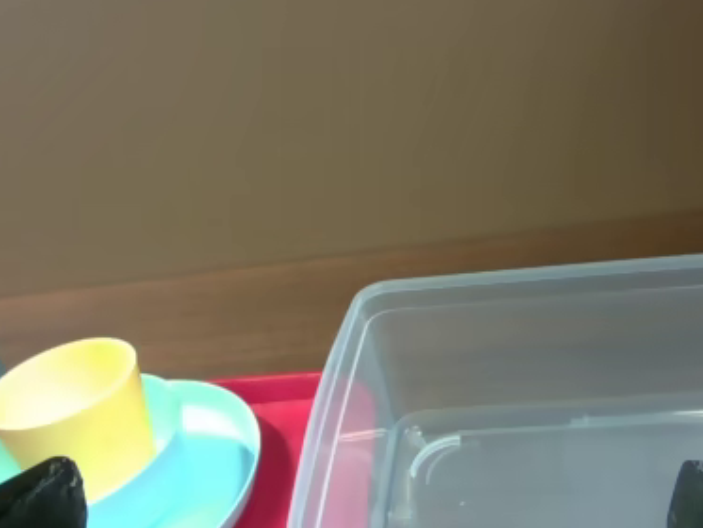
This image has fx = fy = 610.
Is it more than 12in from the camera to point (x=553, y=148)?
yes
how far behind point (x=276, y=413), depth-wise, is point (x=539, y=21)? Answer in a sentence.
The difference in camera distance, point (x=539, y=21) minus point (x=276, y=413), is 4.2in.
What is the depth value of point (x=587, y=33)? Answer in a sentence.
Point (x=587, y=33) appears at a camera distance of 20.4in.
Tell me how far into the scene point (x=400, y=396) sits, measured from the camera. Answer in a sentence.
From the lens, point (x=400, y=396) is about 14.3in away.
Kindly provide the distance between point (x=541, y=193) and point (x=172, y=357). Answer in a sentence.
The straight-line distance between point (x=541, y=193) and point (x=172, y=357) is 14.5in.
